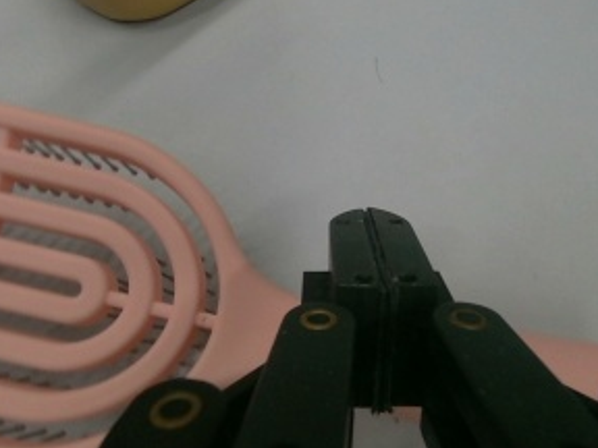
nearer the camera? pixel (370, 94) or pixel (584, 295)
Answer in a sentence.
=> Comparing how far pixel (370, 94) and pixel (584, 295) are from the camera, the nearer is pixel (584, 295).
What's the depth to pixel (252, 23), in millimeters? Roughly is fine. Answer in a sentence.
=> In camera coordinates, pixel (252, 23) has a depth of 174 millimeters.
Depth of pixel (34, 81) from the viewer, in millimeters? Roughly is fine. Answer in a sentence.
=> From the viewpoint of this photo, pixel (34, 81) is 164 millimeters away.
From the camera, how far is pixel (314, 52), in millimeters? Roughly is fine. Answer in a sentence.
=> The distance between the lens and pixel (314, 52) is 168 millimeters.
